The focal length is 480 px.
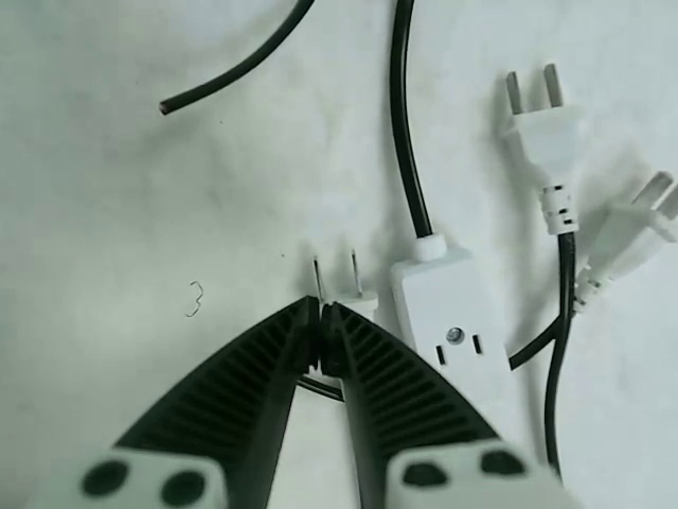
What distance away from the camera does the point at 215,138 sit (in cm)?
15.7

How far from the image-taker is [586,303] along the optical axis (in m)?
0.166

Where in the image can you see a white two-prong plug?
[359, 302]

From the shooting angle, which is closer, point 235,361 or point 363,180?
point 235,361

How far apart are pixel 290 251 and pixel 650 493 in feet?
0.578

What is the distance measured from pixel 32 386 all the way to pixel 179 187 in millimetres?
89

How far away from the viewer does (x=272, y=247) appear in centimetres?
16.5

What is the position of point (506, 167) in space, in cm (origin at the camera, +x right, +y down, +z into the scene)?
(5.4, -3.0, 16.4)

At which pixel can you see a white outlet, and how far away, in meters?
[450,339], 0.155 meters

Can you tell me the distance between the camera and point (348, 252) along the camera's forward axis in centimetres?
16.7

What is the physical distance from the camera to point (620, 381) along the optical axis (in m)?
0.183

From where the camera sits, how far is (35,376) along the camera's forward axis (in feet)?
0.552

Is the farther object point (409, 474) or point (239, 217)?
point (239, 217)

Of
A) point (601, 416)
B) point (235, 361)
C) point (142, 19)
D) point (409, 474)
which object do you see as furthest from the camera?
point (601, 416)

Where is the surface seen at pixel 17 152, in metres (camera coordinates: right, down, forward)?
(-0.107, -0.033, 0.155)

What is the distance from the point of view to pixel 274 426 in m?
0.102

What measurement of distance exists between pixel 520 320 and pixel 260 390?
0.112 meters

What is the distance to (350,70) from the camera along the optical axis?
0.511 feet

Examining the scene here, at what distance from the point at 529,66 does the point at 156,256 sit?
5.52 inches
